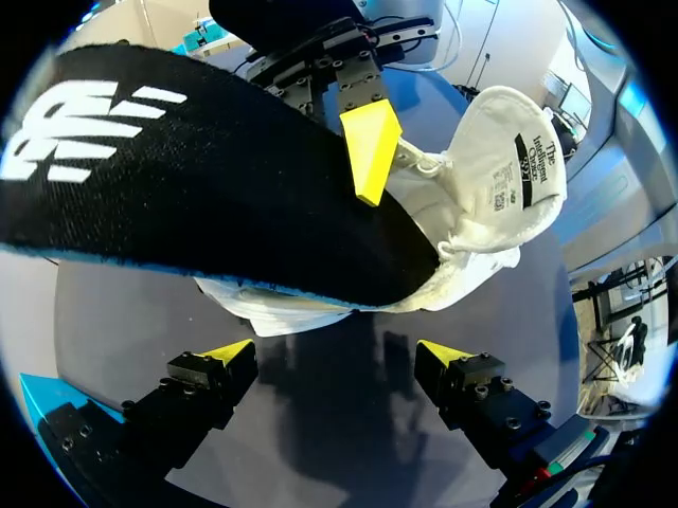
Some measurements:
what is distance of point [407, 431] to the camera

approximately 15.0 cm

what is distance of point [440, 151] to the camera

approximately 26.1 cm

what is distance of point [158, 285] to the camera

approximately 19.0 cm

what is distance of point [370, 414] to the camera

approximately 15.7 cm

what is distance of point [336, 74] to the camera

approximately 7.9 cm

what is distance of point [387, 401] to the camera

approximately 16.1 cm

